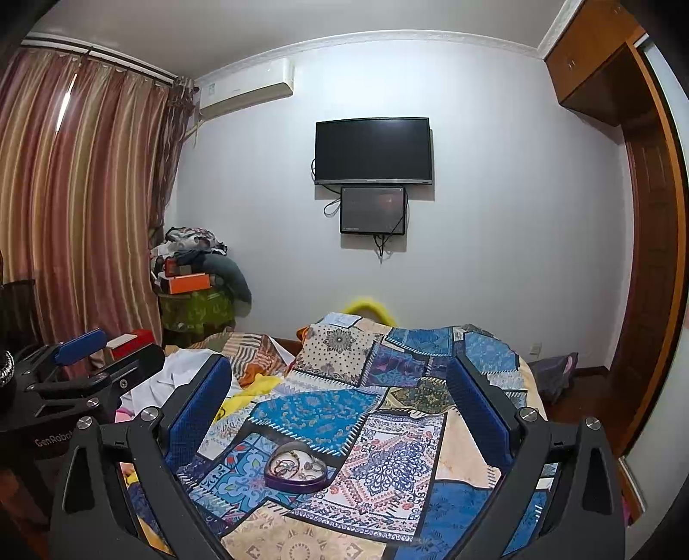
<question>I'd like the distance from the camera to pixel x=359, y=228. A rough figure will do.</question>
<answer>Roughly 1.6 metres.</answer>
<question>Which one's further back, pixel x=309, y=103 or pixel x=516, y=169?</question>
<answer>Pixel x=309, y=103.</answer>
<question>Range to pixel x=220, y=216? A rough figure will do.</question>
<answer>Roughly 1.9 metres.</answer>
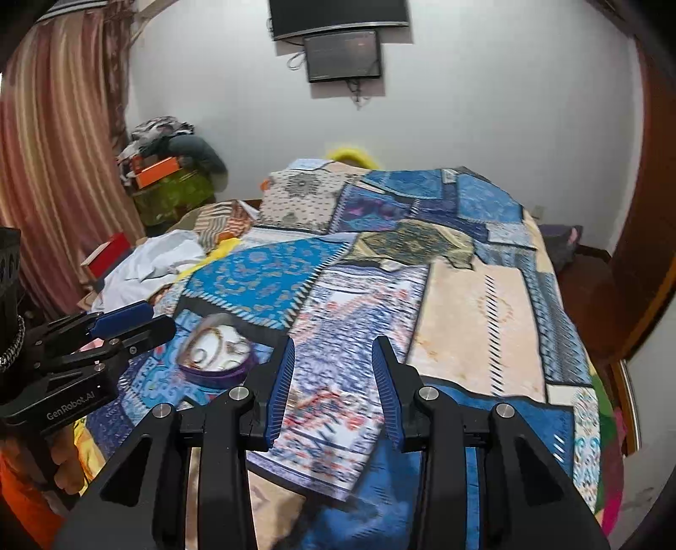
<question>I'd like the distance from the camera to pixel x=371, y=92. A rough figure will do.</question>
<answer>Roughly 1.1 metres.</answer>
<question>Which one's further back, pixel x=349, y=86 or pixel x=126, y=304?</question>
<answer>Pixel x=349, y=86.</answer>
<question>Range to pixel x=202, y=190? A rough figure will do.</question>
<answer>Roughly 1.6 metres.</answer>
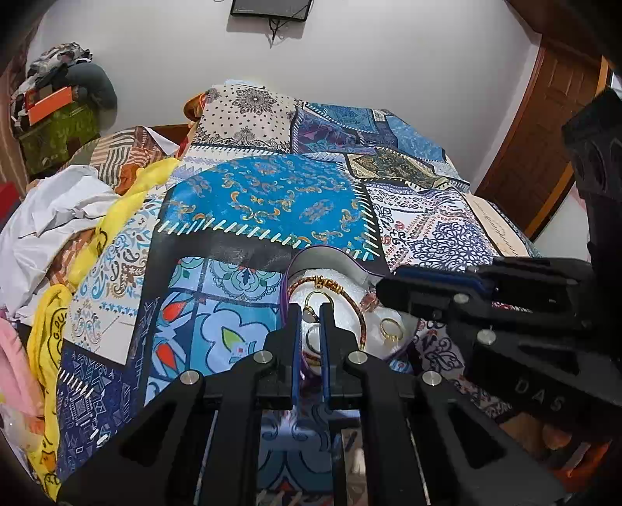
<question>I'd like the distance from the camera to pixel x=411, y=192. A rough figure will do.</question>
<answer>Roughly 0.3 metres.</answer>
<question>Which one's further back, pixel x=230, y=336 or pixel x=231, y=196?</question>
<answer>Pixel x=231, y=196.</answer>
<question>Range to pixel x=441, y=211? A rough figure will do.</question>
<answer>Roughly 0.3 metres.</answer>
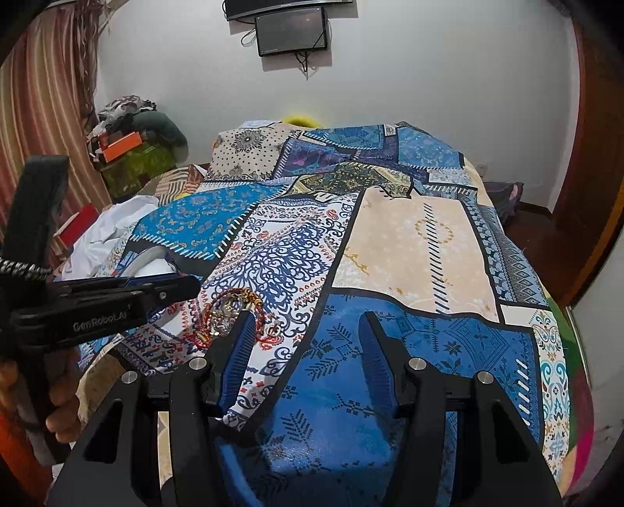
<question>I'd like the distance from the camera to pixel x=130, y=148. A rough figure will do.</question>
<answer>Roughly 1.1 metres.</answer>
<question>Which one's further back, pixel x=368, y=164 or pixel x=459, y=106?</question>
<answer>Pixel x=459, y=106.</answer>
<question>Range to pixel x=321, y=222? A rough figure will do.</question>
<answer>Roughly 0.3 metres.</answer>
